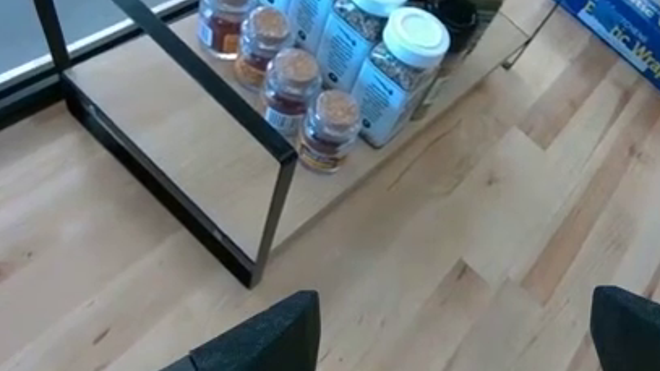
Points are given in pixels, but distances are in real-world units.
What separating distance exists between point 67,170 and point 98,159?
0.073ft

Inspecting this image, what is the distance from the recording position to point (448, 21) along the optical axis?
0.383m

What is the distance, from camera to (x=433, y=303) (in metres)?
0.428

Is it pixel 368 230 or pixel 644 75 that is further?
pixel 644 75

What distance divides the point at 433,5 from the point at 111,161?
0.891 feet

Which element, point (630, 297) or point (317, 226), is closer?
point (630, 297)

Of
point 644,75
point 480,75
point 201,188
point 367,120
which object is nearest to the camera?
point 201,188

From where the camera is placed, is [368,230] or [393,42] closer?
[393,42]

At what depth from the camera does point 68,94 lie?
1.397 ft

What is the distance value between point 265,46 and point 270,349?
1.126 feet

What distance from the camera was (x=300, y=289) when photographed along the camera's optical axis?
1.346 feet

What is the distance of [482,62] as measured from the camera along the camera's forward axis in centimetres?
51.9

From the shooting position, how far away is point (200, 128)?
0.411 m

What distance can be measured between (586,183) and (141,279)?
0.443m

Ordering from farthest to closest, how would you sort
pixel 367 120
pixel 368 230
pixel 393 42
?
pixel 368 230 > pixel 367 120 > pixel 393 42

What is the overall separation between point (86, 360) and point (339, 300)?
0.175 m

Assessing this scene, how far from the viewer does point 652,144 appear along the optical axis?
603 mm

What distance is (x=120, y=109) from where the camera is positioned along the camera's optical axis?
405mm

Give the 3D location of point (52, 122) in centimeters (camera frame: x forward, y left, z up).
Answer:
(43.7, 21.0, 4.7)

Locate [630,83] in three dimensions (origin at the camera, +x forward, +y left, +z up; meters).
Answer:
(0.653, -0.395, 0.136)

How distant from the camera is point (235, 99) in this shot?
257 mm

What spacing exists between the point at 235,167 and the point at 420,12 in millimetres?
173

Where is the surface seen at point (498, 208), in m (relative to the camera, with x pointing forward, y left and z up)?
(0.495, -0.165, -0.022)
